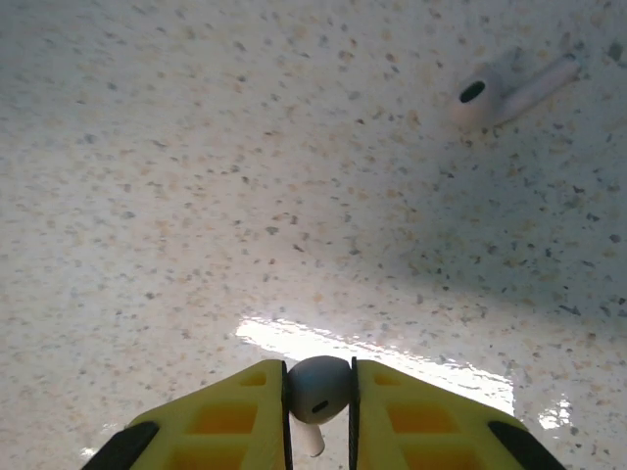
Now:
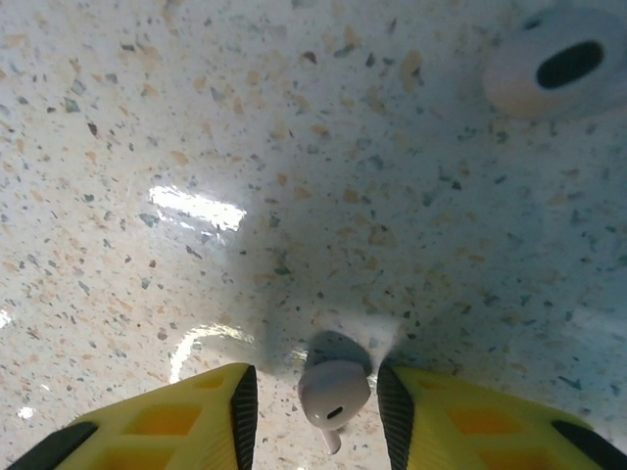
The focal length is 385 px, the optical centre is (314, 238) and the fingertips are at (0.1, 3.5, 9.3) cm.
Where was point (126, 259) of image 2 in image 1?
[255, 261]
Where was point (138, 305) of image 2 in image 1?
[260, 296]
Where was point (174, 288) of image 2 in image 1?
[285, 278]
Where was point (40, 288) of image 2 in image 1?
[197, 294]
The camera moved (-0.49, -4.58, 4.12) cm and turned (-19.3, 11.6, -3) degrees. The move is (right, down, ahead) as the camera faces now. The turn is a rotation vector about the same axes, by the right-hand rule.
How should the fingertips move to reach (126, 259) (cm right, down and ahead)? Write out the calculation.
Match in image 1: (255, 261)
Lens distortion: small
With the camera's turn undone = (255, 261) rotated by (19.3, -11.6, 3) degrees = (169, 120)
Shift in y = 120 - 259 = -139 px
Pixels from centre = 120 - 238 = -118 px
Depth = (focal length * move down - pixels from centre * move ahead) / shift = (385 * (-4.58) - (-118) * 4.12) / (-139) = (-1763.3 - (-486.16)) / (-139) = -1277.14 / (-139) = 9.2 cm
Right of the camera = (x - centre x) * depth / focal length = (126 - 314) * 9.2 / 385 = -4.5 cm
Down from the camera = (y - centre y) * depth / focal length = (259 - 238) * 9.2 / 385 = 0.5 cm
From the fingertips = (right, down, depth) - fingertips = (-4.5, 0.5, 9.2) - (0.1, 3.5, 9.3) = (-4.6, -3.0, -0.1) cm
Between the fingers? no
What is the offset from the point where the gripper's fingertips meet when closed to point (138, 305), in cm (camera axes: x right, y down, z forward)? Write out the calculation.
Match in image 1: (260, 296)
Lens distortion: small
With the camera's turn undone = (260, 296) rotated by (19.3, -11.6, 3) degrees = (176, 159)
Shift in y = 159 - 305 = -146 px
Pixels from centre = 159 - 238 = -79 px
Depth = (focal length * move down - pixels from centre * move ahead) / shift = (385 * (-4.58) - (-79) * 4.12) / (-146) = (-1763.3 - (-325.48)) / (-146) = -1437.82 / (-146) = 9.8 cm
Right of the camera = (x - centre x) * depth / focal length = (138 - 314) * 9.8 / 385 = -4.5 cm
Down from the camera = (y - centre y) * depth / focal length = (305 - 238) * 9.8 / 385 = 1.7 cm
From the fingertips = (right, down, depth) - fingertips = (-4.5, 1.7, 9.8) - (0.1, 3.5, 9.3) = (-4.6, -1.8, 0.5) cm
Between the fingers? maybe
